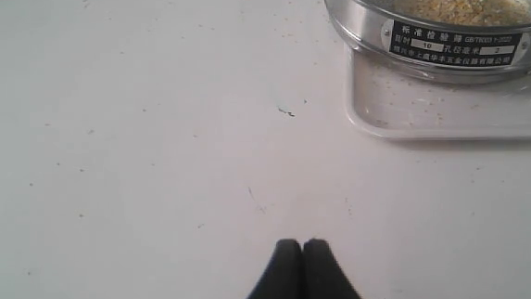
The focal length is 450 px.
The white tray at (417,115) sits 8.2 in from the gripper's fingertips.
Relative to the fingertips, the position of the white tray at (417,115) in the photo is higher.
